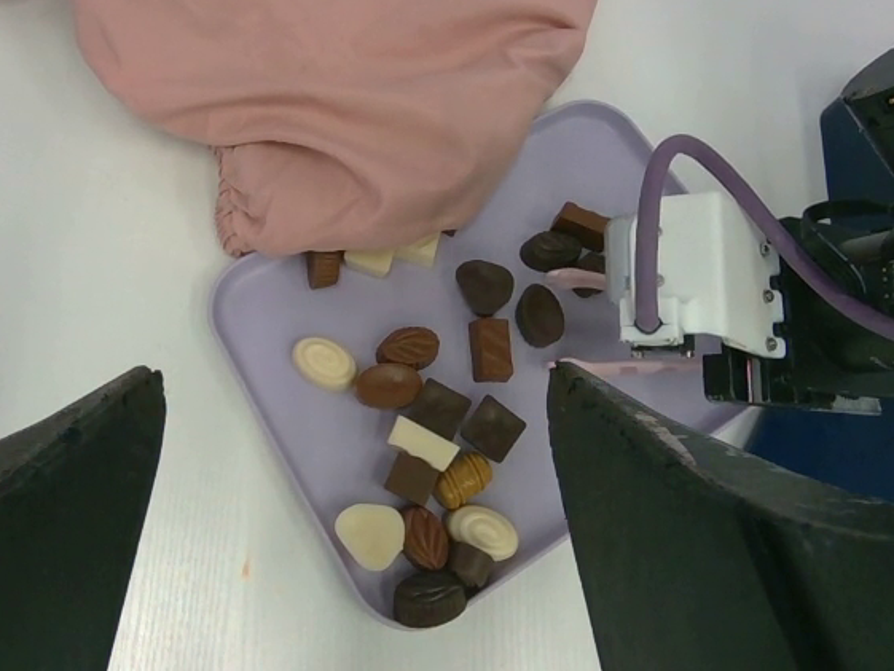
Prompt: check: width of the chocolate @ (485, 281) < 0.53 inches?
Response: Nope

